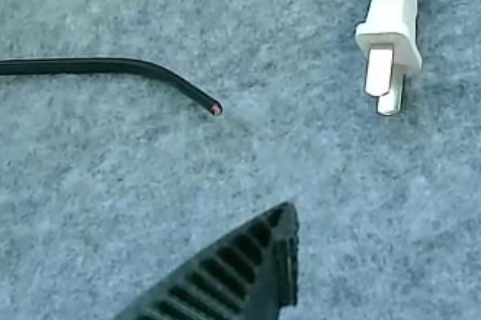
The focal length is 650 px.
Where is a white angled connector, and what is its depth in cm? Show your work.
Pixel: (384, 37)
Edge pixels: (359, 25), (414, 22)
Size in the image = √((414 − 359)² + (25 − 22)²) = 55 px
Actual size ≈ 1.6 cm
Depth = focal length × actual size ÷ size in the image = 650 × 1.6 ÷ 55 = 18.9 cm
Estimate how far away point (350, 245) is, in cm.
17.8
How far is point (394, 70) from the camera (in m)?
0.181
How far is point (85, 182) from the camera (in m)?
0.203
